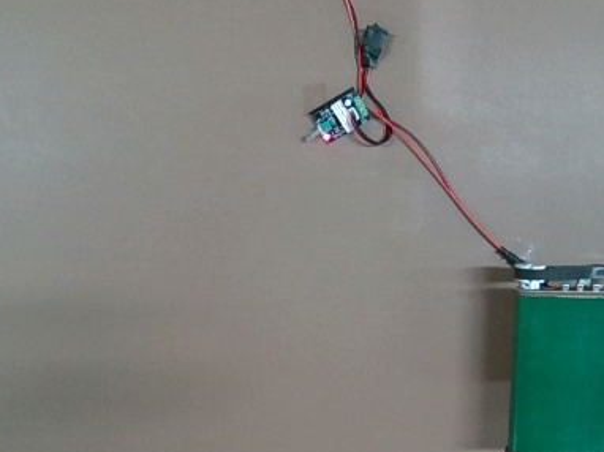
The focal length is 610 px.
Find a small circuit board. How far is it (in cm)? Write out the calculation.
Location: (335, 120)
Endpoints: (309, 134), (362, 103)
Size in pixels = √((362 - 309)² + (134 - 103)²) = 61 px
Actual size ≈ 5.9 cm
Distance from the camera = focal length × actual size / size in pixels = 610 × 5.9 / 61 = 59.0 cm
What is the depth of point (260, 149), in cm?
59.3
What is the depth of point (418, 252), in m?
0.609
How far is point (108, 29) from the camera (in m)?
0.575
